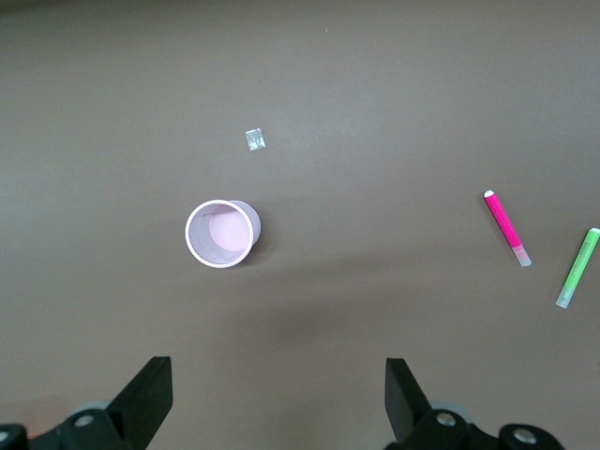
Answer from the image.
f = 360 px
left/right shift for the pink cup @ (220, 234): Left by 0.120 m.
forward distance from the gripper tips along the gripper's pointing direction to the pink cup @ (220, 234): 0.412 m.
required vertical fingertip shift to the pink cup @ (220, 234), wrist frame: Up by 0.017 m.
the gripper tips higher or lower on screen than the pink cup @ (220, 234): Lower.
